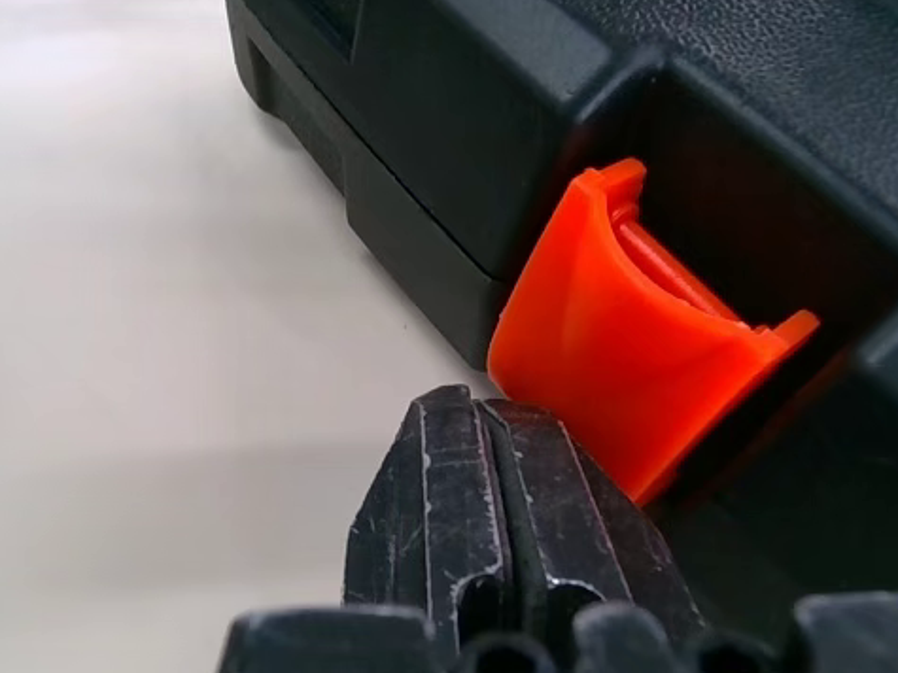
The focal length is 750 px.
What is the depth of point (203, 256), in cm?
12.7
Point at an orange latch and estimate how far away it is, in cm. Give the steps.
Position in the image: (613, 339)
Opposite edges: (537, 246), (725, 413)
Apparent size = sqrt((725 - 537)^2 + (413 - 246)^2) = 251 px
Real size ≈ 2.6 cm
Distance from the camera = focal length * real size / apparent size = 750 * 2.6 / 251 = 7.8 cm
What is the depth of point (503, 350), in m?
0.094
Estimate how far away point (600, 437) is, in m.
0.083
